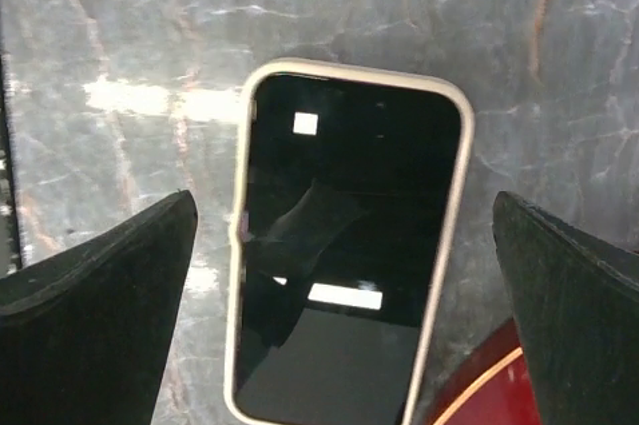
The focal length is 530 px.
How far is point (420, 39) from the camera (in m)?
0.172
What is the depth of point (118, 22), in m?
0.176
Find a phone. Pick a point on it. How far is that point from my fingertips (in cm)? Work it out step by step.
Where the fingertips would meet: at (343, 209), depth ≈ 14.9 cm
Phone: at (354, 154), depth ≈ 17.6 cm
Forward = object depth - fingertip depth = 17.6 - 14.9 = 2.7 cm
Right of the fingertips ≈ 0.3 cm
Down from the fingertips ≈ -1.5 cm
Distance = √(forward² + right² + down²) = √(2.7² + 0.3² + (-1.5)²) = 3.1 cm
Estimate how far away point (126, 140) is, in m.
0.189
